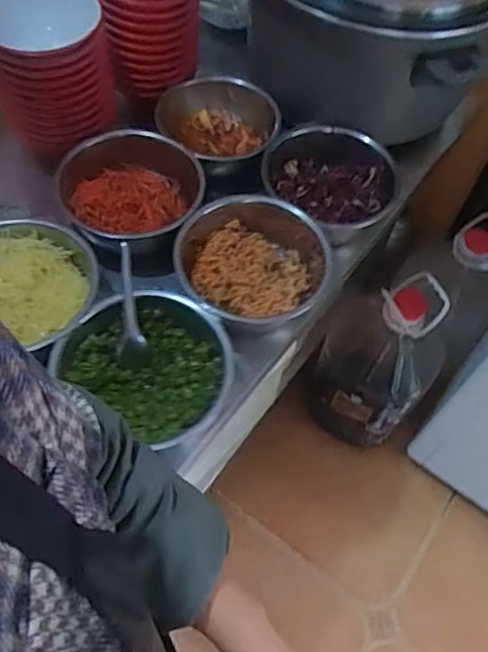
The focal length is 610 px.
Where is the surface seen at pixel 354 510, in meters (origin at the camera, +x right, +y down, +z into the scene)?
(0.276, 0.458, 1.529)

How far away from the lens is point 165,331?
2.640ft

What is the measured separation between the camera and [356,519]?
59.95 inches

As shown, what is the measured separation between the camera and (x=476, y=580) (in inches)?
58.40

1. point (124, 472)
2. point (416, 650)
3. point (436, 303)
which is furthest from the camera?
point (416, 650)

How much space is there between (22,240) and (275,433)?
912 mm

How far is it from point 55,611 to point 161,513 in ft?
0.696

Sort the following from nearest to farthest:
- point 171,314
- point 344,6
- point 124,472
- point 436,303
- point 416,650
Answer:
point 124,472 < point 171,314 < point 344,6 < point 436,303 < point 416,650

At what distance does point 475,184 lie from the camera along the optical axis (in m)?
1.564

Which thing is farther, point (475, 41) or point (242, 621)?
point (475, 41)

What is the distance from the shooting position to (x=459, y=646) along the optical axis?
1.421 meters

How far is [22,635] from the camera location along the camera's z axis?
24.8 centimetres

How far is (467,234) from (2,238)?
1.039 m

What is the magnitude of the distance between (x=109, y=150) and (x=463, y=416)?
948mm

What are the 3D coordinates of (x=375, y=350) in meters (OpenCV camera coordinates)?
(0.299, 0.054, 1.382)

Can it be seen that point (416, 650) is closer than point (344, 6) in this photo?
No

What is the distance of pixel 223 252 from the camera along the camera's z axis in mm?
887

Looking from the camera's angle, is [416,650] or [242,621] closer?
[242,621]

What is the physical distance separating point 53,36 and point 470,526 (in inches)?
55.67

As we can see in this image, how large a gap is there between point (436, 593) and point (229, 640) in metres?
1.172

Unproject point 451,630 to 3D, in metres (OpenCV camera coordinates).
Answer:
(0.484, 0.710, 1.435)

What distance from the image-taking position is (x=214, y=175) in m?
0.939

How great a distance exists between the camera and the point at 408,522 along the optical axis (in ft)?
5.014
